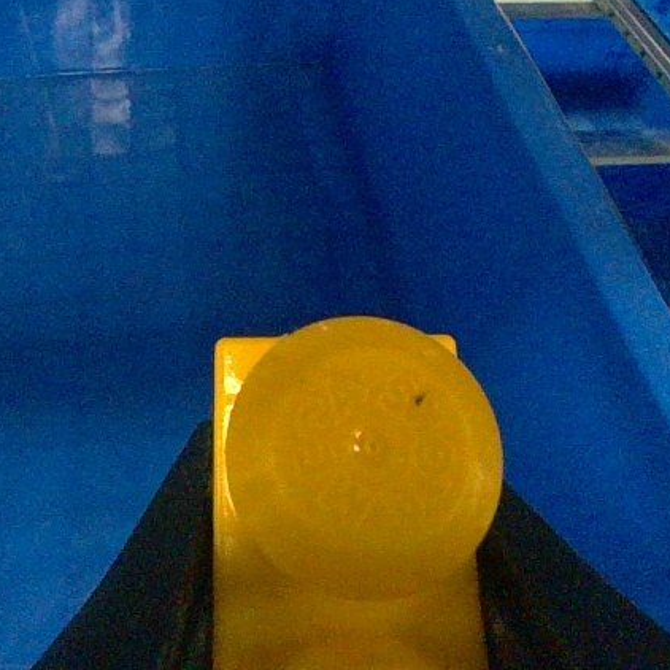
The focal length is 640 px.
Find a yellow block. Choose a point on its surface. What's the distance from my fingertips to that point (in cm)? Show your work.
Where the fingertips would meet: pixel (313, 451), depth ≈ 10.0 cm
Yellow block: pixel (359, 470), depth ≈ 6.3 cm
Ahead = object depth - fingertip depth = 6.3 - 10.0 = -3.7 cm
Right of the fingertips ≈ 0.1 cm
Down from the fingertips ≈ -0.6 cm
Straight-line distance = √(ahead² + right² + down²) = √((-3.7)² + 0.1² + (-0.6)²) = 3.7 cm
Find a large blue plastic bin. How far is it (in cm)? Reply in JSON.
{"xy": [235, 121], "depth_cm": 47.3}
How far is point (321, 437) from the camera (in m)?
0.065
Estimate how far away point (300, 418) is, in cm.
6.6
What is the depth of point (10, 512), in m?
0.312
